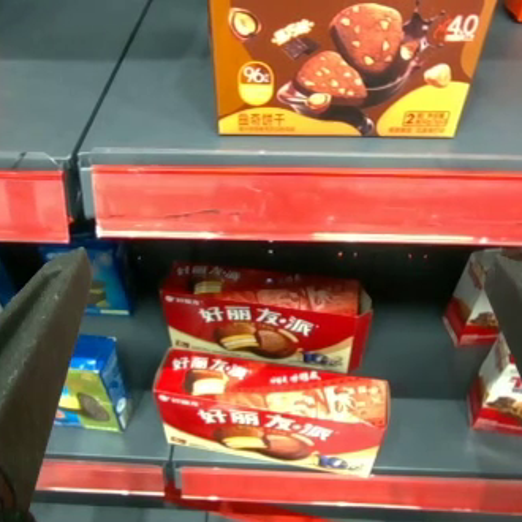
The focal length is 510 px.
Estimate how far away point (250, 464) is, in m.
0.54
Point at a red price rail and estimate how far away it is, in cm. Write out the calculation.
Pixel: (416, 206)
Edges: (427, 243), (429, 171)
Size in pixels = √((429 - 427)² + (243 - 171)²) = 72 px
Physical size ≈ 4.2 cm
Depth = focal length · physical size / size in pixels = 510 · 4.2 / 72 = 29.8 cm
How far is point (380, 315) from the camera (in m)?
0.67
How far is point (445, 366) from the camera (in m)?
0.62
